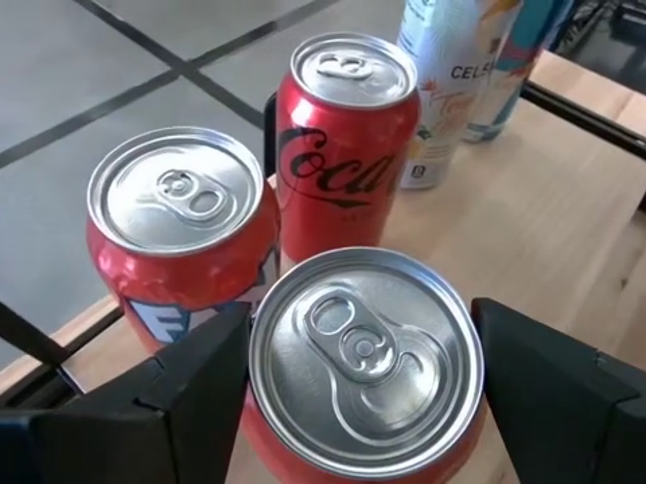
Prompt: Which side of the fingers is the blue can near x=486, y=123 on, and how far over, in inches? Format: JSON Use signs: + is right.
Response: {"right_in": 4.3}

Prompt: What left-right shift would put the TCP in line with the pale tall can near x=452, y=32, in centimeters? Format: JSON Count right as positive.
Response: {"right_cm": 5.2}

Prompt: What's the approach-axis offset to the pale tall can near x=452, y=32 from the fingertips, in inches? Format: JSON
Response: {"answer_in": 5.4}

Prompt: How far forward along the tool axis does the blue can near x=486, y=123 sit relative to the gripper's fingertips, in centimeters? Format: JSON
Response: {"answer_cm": 23.6}

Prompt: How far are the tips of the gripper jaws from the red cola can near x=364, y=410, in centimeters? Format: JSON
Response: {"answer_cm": 2.7}

